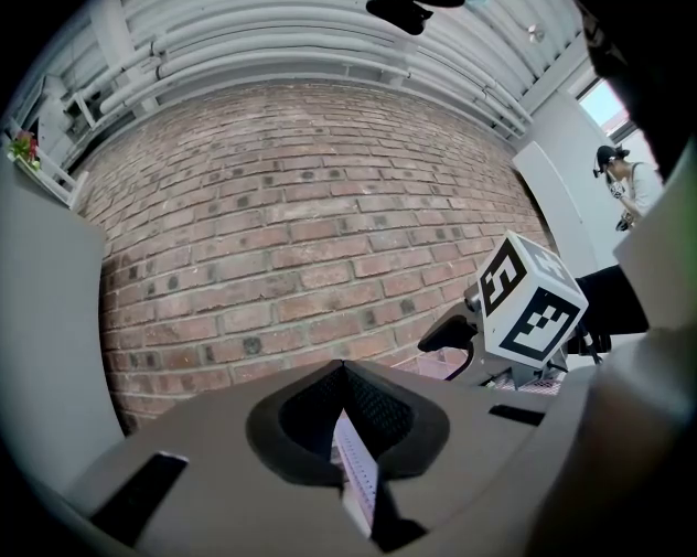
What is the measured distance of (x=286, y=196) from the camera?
39.7 centimetres

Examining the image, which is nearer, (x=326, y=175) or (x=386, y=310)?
(x=386, y=310)

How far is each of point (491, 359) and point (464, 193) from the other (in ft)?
2.413

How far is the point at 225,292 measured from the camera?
314 mm

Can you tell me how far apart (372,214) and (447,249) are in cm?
26.0

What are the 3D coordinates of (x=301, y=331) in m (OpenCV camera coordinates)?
(-0.098, 0.111, 0.333)

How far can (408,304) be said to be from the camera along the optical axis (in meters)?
0.401

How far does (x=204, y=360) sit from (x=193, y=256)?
24.1 cm

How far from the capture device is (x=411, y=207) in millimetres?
479

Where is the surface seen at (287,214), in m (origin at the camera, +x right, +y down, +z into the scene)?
(-0.152, -0.159, 0.386)

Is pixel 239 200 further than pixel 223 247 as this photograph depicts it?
Yes

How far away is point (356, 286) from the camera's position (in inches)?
14.98

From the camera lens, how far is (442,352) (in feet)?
1.278

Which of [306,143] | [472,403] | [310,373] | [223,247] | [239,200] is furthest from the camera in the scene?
[306,143]

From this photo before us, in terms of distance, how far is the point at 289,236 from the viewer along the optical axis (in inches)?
14.74

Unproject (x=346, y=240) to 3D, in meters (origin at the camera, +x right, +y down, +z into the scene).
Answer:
(-0.004, -0.092, 0.403)

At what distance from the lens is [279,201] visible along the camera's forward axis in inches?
15.37

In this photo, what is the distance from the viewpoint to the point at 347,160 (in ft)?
1.549

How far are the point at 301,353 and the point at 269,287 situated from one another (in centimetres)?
15.6

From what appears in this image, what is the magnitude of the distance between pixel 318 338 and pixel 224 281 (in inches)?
9.52

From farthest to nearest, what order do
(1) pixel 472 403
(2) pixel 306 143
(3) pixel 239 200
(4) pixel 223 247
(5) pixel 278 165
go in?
(2) pixel 306 143, (5) pixel 278 165, (3) pixel 239 200, (4) pixel 223 247, (1) pixel 472 403

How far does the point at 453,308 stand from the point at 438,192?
1.692ft

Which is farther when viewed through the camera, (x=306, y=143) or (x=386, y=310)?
(x=306, y=143)
